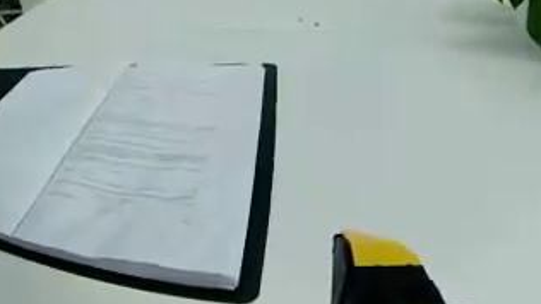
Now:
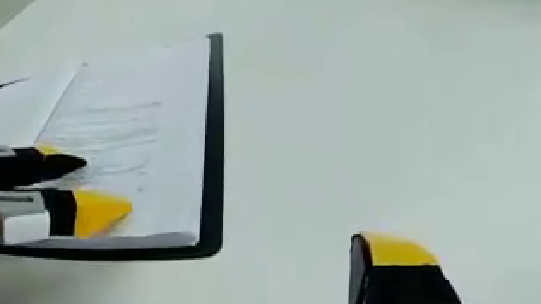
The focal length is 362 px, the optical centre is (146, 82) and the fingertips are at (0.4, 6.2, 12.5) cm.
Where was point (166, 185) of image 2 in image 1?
[212, 223]
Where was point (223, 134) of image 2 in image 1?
[271, 176]
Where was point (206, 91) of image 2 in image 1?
[257, 126]
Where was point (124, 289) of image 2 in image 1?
out of view
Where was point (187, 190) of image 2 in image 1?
[232, 232]
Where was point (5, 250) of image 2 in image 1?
[30, 255]
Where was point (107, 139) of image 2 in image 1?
[151, 157]
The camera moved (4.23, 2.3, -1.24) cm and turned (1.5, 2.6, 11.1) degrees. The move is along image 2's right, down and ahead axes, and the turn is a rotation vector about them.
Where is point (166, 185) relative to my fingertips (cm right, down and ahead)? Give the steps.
In image 1: (212, 223)
Lens distortion: too large to triangulate
Depth by eye ≈ 26.2 cm
Right of the camera ≈ 1.6 cm
Down from the camera ≈ 7.8 cm
Offset = (right, down, depth) - fingertips = (1.6, 7.8, 26.2) - (0.4, 6.2, 12.5) = (1.2, 1.6, 13.7) cm
Would closing now pinch that exact spot? no
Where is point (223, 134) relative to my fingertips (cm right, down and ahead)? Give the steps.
In image 1: (271, 176)
Lens distortion: too large to triangulate
Depth by eye ≈ 30.7 cm
Right of the camera ≈ 6.7 cm
Down from the camera ≈ 4.5 cm
Offset = (right, down, depth) - fingertips = (6.7, 4.5, 30.7) - (0.4, 6.2, 12.5) = (6.3, -1.7, 18.2) cm
Would closing now pinch that exact spot? no
